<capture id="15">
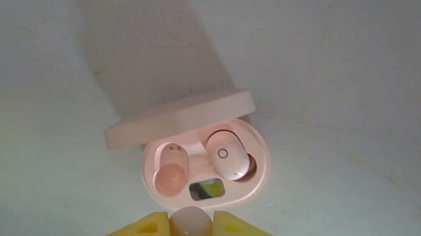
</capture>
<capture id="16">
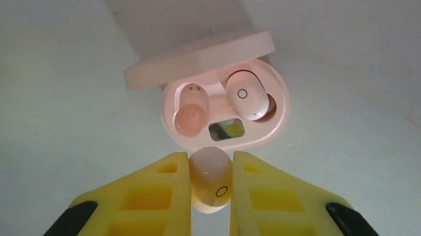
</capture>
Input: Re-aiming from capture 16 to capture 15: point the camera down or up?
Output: up
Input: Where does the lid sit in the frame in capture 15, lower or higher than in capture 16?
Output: lower
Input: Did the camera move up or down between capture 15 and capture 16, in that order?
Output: down
